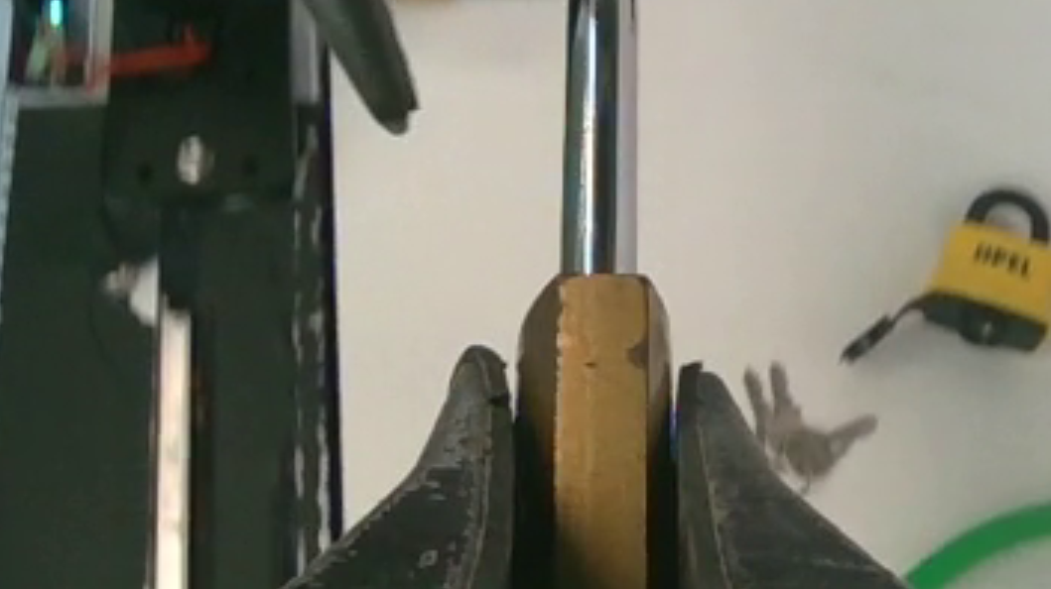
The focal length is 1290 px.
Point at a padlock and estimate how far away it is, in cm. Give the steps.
Position in the image: (1001, 272)
Edge pixels: (933, 275), (1022, 350)
Apparent size = √((1022 - 933)² + (350 - 275)²) = 116 px
Actual size ≈ 4.5 cm
Depth = focal length × actual size / apparent size = 1290 × 4.5 / 116 = 50.0 cm
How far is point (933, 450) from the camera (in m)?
0.481
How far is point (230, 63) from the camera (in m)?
0.509
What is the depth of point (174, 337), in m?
0.470
